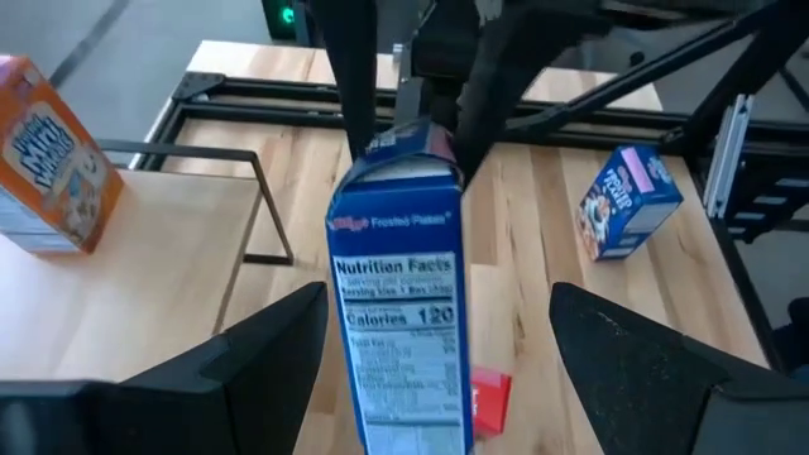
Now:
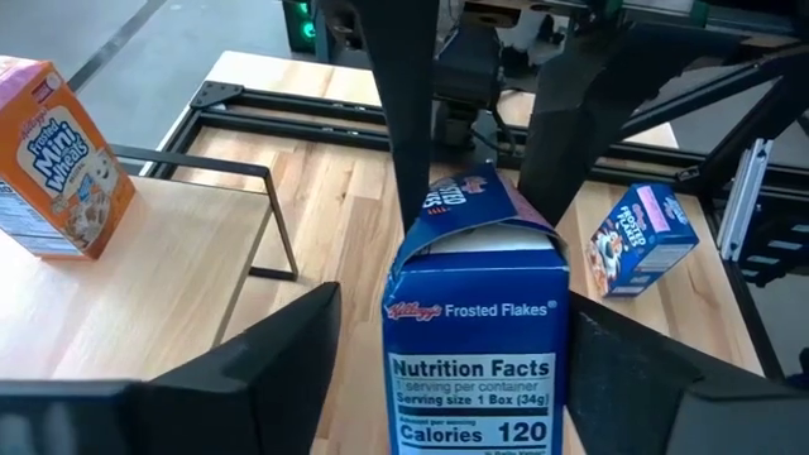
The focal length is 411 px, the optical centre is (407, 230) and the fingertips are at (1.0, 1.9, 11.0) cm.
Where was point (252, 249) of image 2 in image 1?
[244, 236]
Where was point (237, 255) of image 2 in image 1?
[230, 243]
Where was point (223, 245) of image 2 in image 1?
[216, 234]
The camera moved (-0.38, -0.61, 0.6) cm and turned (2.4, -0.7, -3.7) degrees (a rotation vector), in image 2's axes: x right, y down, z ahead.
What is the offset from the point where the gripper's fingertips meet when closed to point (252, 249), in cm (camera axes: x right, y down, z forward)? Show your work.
Same point in image 1: (244, 236)
Lens distortion: small
Corrected for the turn = (244, 236) rotated by (-2.4, 0.7, 3.7) degrees = (249, 243)
Parallax in y = 243 - 249 = -6 px, too small to triangulate
Estimated depth ≈ 31.9 cm
Right of the camera = (x - centre x) × depth / focal length = (252 - 407) × 31.9 / 411 = -12.0 cm
Down from the camera = (y - centre y) × depth / focal length = (249 - 230) × 31.9 / 411 = 1.5 cm
From the fingertips = (right, down, depth) - fingertips = (-12.0, 1.5, 31.9) - (1.0, 1.9, 11.0) = (-13.0, -0.4, 20.9) cm
Would the fingertips close on that exact spot? no
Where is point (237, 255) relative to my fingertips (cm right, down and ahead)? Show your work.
Same point in image 1: (230, 243)
Lens distortion: small
Corrected for the turn = (230, 243) rotated by (-2.4, 0.7, 3.7) degrees = (235, 249)
Parallax in y = 249 - 255 = -6 px, too small to triangulate
Estimated depth ≈ 31.2 cm
Right of the camera = (x - centre x) × depth / focal length = (237 - 407) × 31.2 / 411 = -12.9 cm
Down from the camera = (y - centre y) × depth / focal length = (255 - 230) × 31.2 / 411 = 1.9 cm
From the fingertips = (right, down, depth) - fingertips = (-12.9, 1.9, 31.2) - (1.0, 1.9, 11.0) = (-13.9, 0.0, 20.2) cm
Would the fingertips close on that exact spot? no
